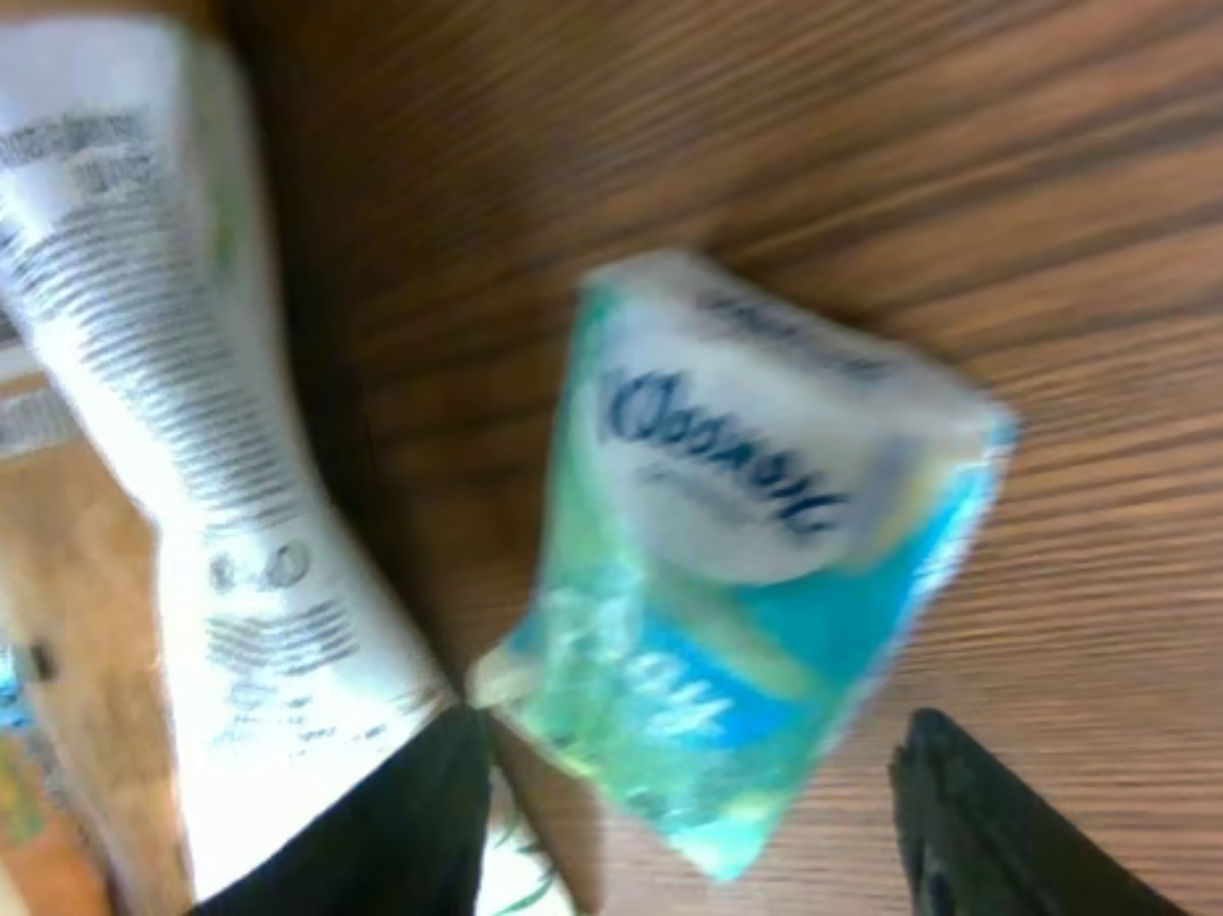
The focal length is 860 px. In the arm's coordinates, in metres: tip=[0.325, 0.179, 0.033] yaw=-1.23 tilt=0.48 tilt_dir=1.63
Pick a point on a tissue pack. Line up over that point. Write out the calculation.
Tissue pack: at (750, 538)
Spot straight below the gripper: (728, 701)
Gap right in the picture ≈ 0.003 m
Gap up in the picture ≈ 0.022 m
Picture right, in the arm's axes = (cos(yaw), sin(yaw)) = (cos(-1.23), sin(-1.23)) = (0.334, -0.942)
Picture up, in the arm's axes = (-sin(yaw), cos(yaw)) = (0.942, 0.334)
Move = gap right × picture right + gap up × picture up = 0.003 × (0.334, -0.942) + 0.022 × (0.942, 0.334) = (0.022, 0.005) m
New position = tip + move = (0.325, 0.179) + (0.022, 0.005) = (0.347, 0.184) m
Length of the move = √(0.022² + 0.005²) = 0.023 m
Lined up before moving (within 0.02 m)? 0.023 ≥ 0.02, so no
